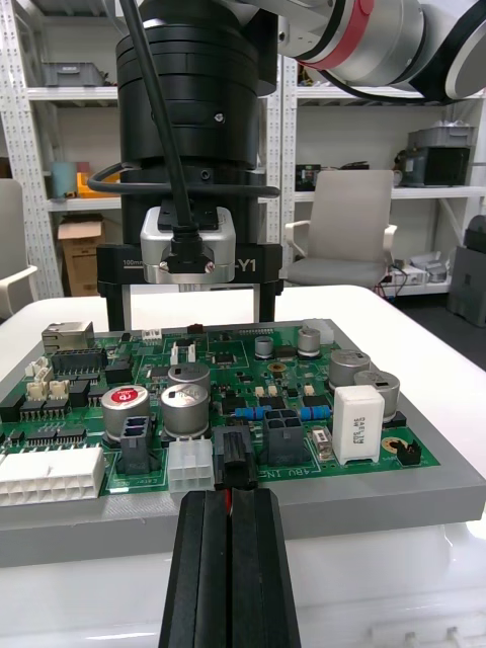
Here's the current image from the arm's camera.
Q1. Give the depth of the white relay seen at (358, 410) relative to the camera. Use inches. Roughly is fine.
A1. 5 inches

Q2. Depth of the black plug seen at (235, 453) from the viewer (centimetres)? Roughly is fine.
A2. 12 centimetres

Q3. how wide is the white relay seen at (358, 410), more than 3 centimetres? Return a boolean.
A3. False

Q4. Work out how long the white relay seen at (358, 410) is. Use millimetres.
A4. 25 millimetres

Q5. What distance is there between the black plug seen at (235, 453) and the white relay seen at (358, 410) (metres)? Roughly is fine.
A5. 0.04 metres

